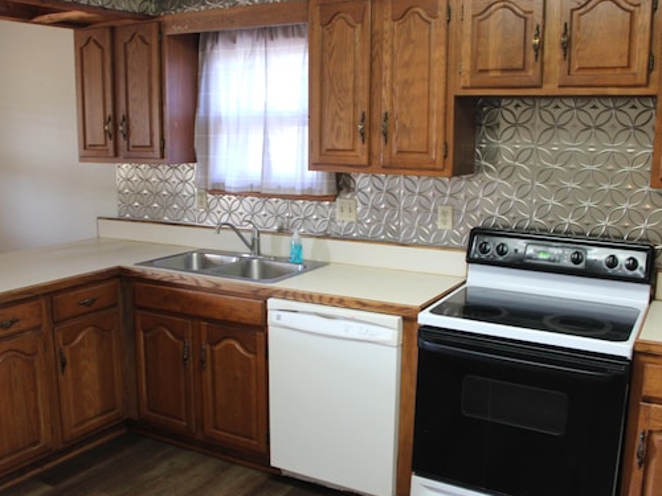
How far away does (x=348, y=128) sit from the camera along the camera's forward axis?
9.81 feet

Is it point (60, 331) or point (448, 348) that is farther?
point (60, 331)

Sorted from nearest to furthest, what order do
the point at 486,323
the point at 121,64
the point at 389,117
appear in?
1. the point at 486,323
2. the point at 389,117
3. the point at 121,64

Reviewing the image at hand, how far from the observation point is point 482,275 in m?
2.97

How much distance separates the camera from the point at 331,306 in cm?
272

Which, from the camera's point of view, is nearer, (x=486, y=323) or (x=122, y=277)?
(x=486, y=323)

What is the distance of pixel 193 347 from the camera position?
313cm

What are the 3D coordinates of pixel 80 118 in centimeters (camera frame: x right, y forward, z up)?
(-134, 373, 69)

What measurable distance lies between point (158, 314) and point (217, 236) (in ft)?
2.12

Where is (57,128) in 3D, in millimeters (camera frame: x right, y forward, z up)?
(-1727, 4426, 753)

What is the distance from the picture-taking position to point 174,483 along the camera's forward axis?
2988 millimetres

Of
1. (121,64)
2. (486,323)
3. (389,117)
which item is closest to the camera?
(486,323)

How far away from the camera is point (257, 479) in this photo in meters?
3.03

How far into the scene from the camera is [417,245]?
3.20 meters

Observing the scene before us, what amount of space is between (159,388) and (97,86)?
1590mm

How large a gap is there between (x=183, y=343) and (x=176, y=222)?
0.94 meters

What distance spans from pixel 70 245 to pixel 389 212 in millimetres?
1806

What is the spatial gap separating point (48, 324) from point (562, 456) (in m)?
2.09

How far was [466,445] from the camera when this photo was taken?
98.8 inches

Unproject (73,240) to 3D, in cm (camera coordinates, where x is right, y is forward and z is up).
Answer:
(-162, 441, 5)

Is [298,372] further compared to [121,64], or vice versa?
[121,64]

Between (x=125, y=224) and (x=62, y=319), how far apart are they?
43.4 inches

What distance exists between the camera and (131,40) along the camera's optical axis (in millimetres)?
3524
